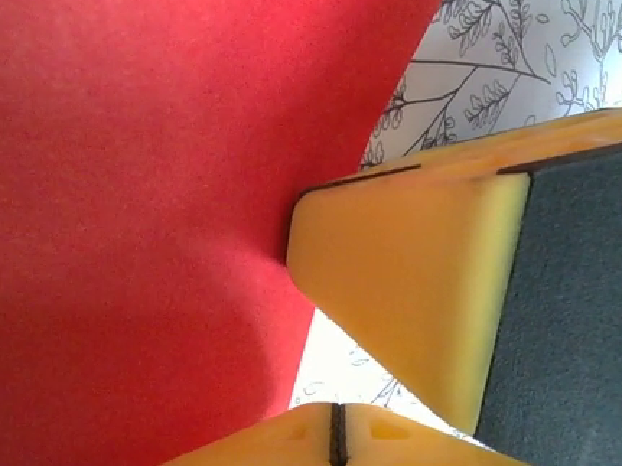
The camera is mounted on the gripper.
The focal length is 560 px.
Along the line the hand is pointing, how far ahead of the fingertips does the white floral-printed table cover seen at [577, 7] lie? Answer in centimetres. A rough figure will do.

That'd be 9 centimetres.

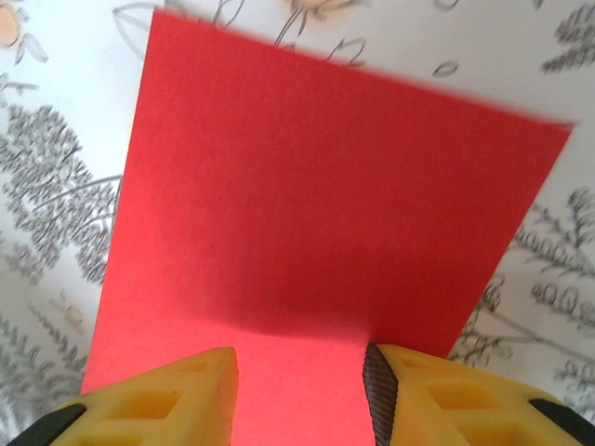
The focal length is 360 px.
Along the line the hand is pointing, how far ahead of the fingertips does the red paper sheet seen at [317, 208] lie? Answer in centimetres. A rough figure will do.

That'd be 1 centimetre.

